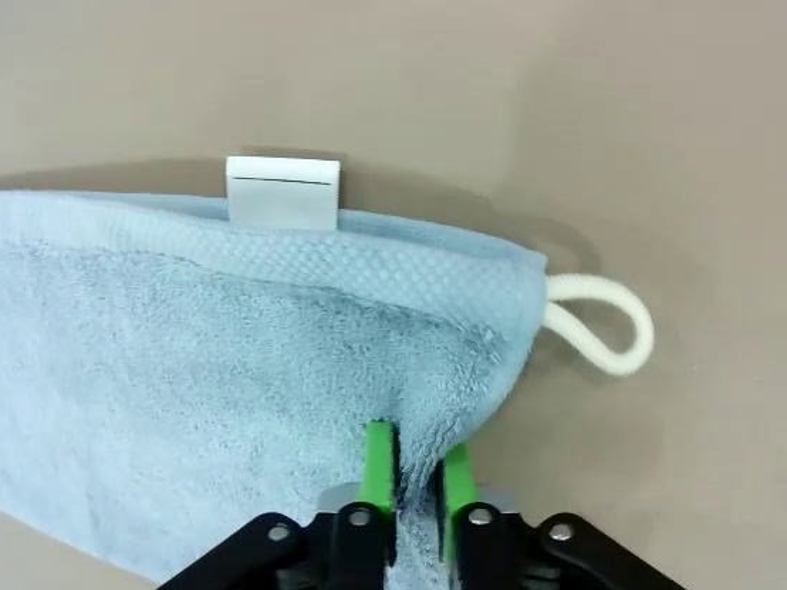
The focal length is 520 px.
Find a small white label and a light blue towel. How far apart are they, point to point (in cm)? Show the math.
Small white label: pixel (276, 192), depth ≈ 12.8 cm
Light blue towel: pixel (182, 370), depth ≈ 14.1 cm
Gap in the image plane ≈ 5.9 cm
Depth gap = 14.1 - 12.8 = 1.3 cm
Straight-line distance = √(gap in the image plane² + depth gap²) = √(5.9² + 1.3²) = 6.0 cm
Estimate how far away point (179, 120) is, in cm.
12.6
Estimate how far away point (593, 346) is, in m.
0.13
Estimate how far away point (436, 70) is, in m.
0.12
